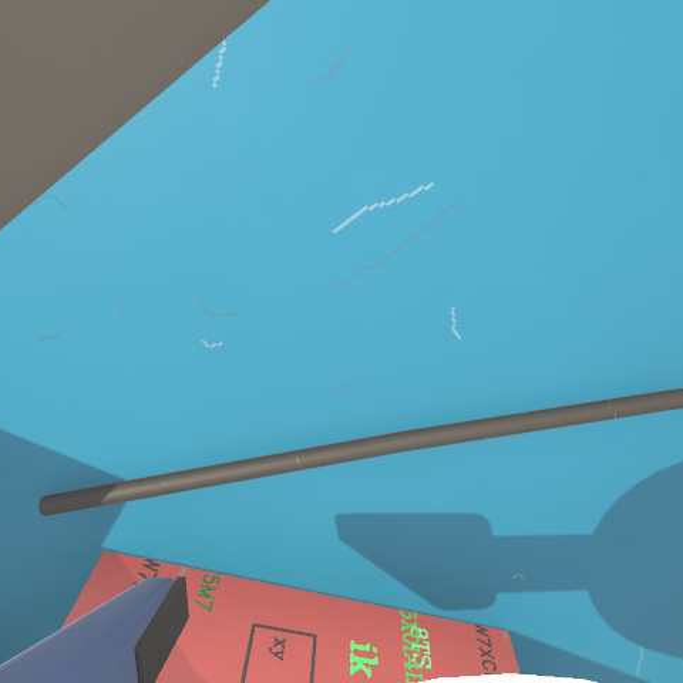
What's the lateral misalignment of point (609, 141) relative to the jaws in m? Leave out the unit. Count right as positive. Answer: 0.037
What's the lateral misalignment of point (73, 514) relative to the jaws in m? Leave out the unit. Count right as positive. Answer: -0.100
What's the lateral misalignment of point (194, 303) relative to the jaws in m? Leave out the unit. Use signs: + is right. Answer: -0.059
